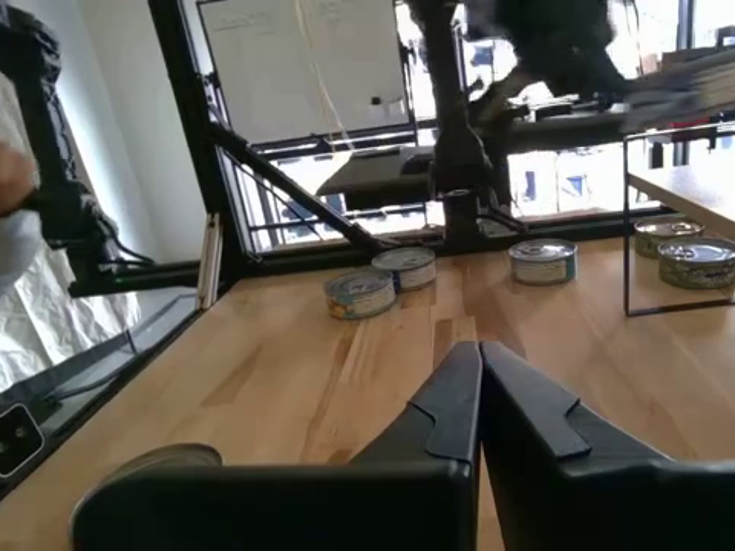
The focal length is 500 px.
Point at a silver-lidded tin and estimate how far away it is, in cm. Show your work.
Pixel: (544, 257)
Edges: (512, 261), (574, 261)
Size in the image = 574 - 512 = 62 px
Real size ≈ 7.6 cm
Distance from the camera = focal length · real size / size in the image = 500 · 7.6 / 62 = 61.3 cm
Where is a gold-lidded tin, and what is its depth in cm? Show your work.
Pixel: (360, 293)
Edges: (326, 300), (394, 287)
Size in the image = √((394 - 326)² + (300 - 287)²) = 69 px
Real size ≈ 8.1 cm
Distance from the camera = focal length · real size / size in the image = 500 · 8.1 / 69 = 58.7 cm
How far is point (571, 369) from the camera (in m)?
0.433
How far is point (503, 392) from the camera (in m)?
0.080
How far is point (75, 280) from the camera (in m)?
0.784
